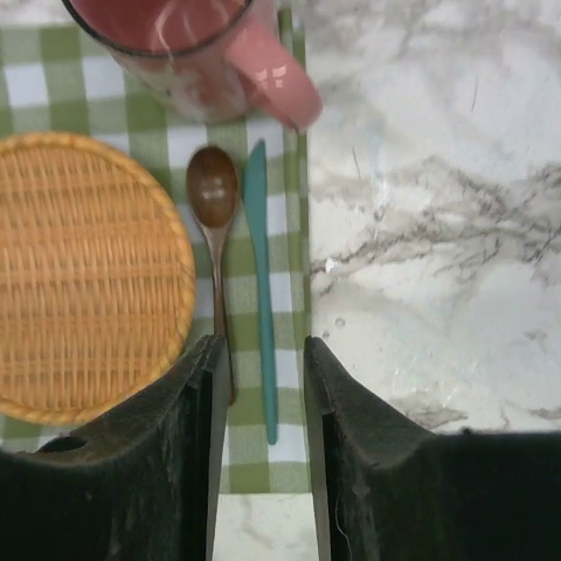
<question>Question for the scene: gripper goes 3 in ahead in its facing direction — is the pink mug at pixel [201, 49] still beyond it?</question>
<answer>yes</answer>
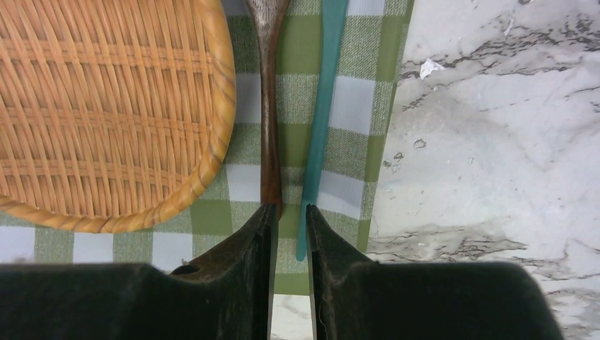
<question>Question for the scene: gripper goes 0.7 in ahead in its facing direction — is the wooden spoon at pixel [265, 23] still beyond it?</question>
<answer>yes</answer>
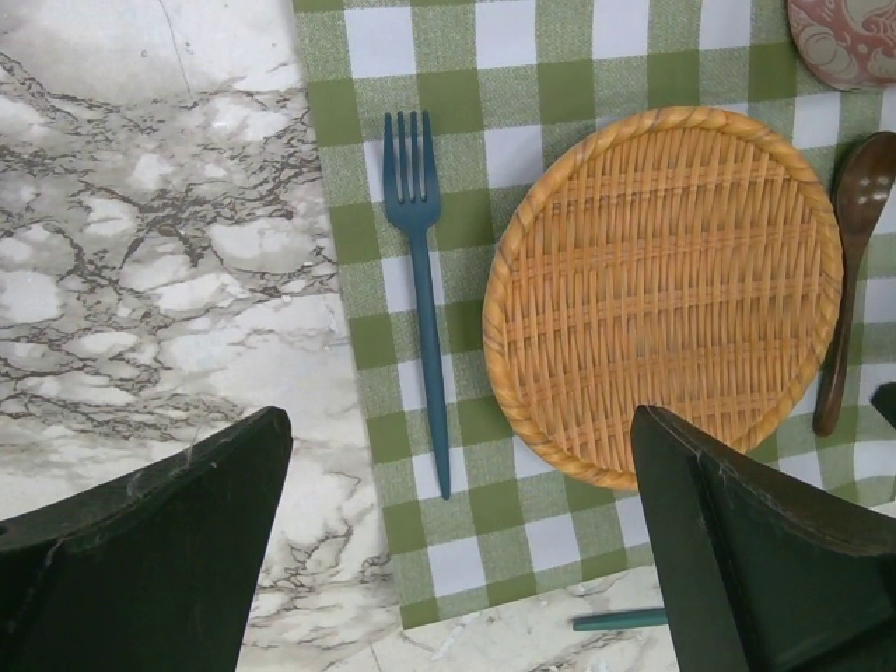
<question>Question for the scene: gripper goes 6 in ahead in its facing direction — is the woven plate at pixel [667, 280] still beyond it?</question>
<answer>no</answer>
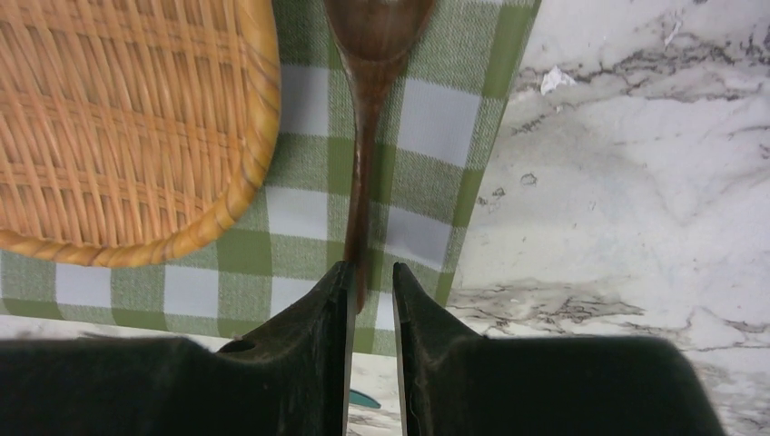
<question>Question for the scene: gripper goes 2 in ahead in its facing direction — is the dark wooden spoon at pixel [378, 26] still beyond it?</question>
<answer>no</answer>
